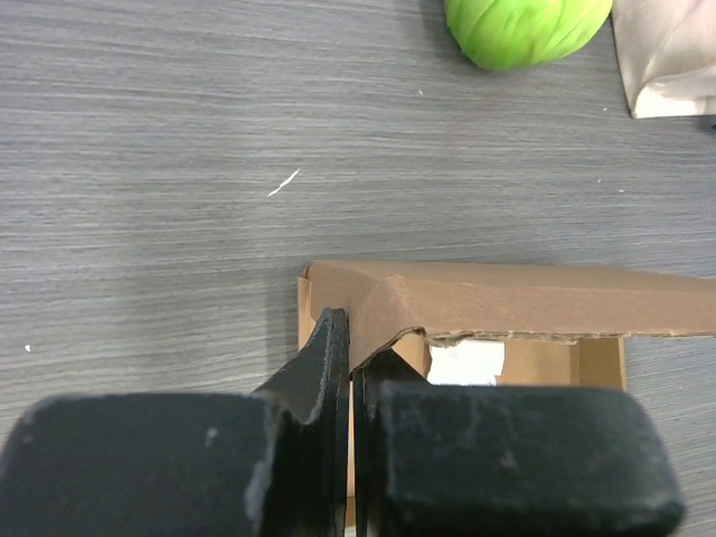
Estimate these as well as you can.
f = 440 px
> point x=204, y=219 further from lens than point x=535, y=109
No
> What is the Euclidean distance between point x=535, y=109 and point x=244, y=335?
25.6 cm
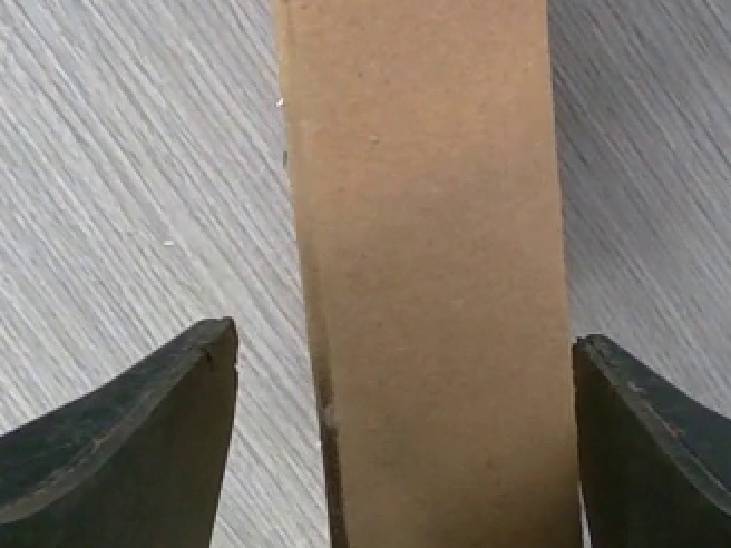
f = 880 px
> point x=114, y=21 further from lens than point x=420, y=453
Yes
> What is the Euclidean distance between point x=288, y=284 and point x=114, y=21?
8.3 cm
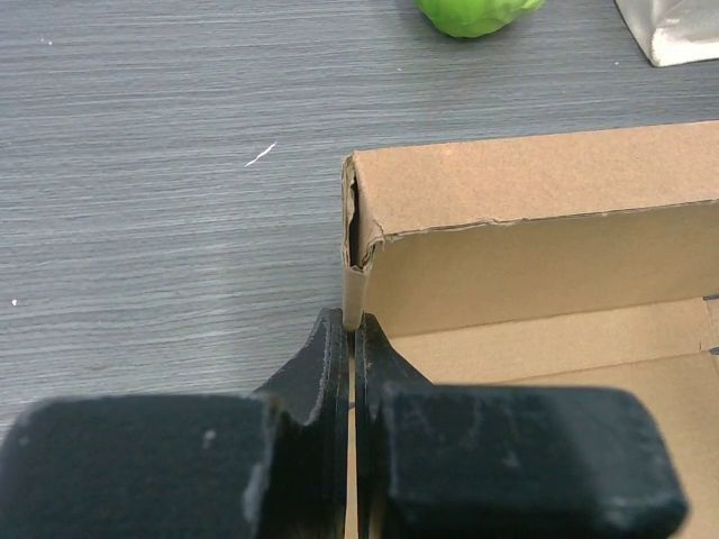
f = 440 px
> point x=653, y=403 further from lens than point x=576, y=186
Yes
> What is the Euclidean distance between point x=71, y=119 and point x=576, y=186?
30.2 cm
